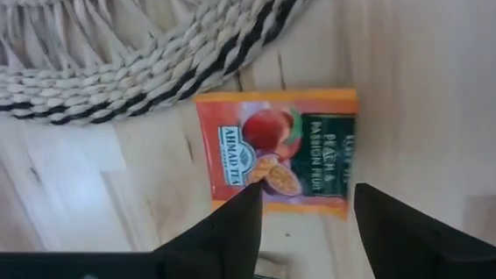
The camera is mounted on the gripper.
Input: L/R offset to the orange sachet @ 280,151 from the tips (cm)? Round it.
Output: left: 1
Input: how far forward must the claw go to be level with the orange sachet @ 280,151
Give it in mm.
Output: 20
